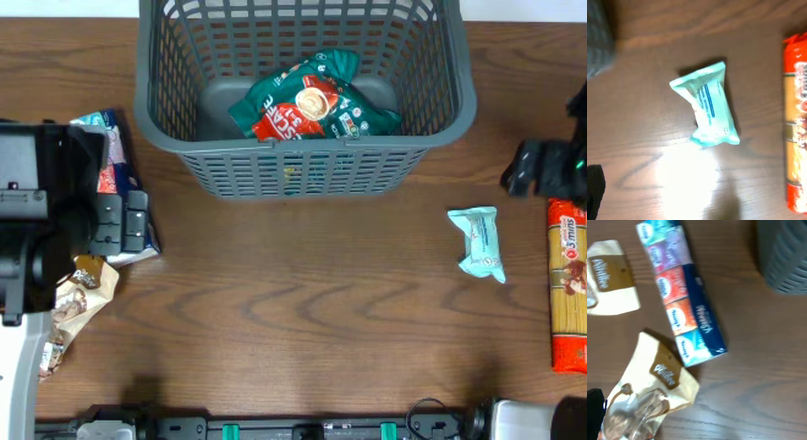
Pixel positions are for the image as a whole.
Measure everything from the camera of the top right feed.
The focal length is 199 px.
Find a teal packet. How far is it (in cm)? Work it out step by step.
Position in the image: (708, 110)
Edge pixels: (696, 70), (711, 146)
Size in the image = sqrt((711 - 696)^2 + (146 - 70)^2) = 77 px
Actual size ≈ 12.2 cm
Depth = focal length * actual size / size in the image = 199 * 12.2 / 77 = 31.5 cm
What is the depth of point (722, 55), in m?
0.32
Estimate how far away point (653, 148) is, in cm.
35.0
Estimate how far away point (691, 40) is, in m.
0.32
